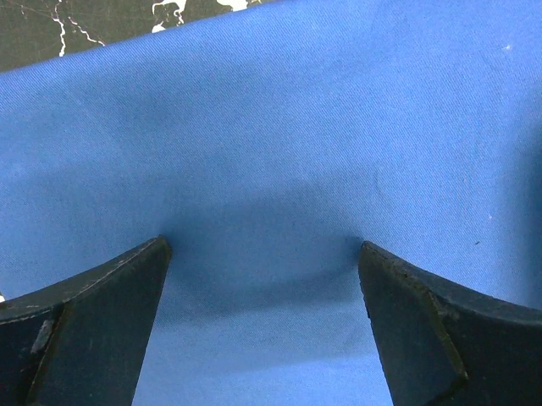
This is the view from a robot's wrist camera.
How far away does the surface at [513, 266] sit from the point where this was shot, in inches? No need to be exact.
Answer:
6in
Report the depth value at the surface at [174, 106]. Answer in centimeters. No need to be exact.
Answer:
13cm
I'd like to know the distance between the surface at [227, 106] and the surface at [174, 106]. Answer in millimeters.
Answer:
22mm
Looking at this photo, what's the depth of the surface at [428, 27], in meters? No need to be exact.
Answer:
0.12m
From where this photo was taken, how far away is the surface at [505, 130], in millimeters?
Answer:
133mm
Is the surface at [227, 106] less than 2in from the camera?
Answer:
No
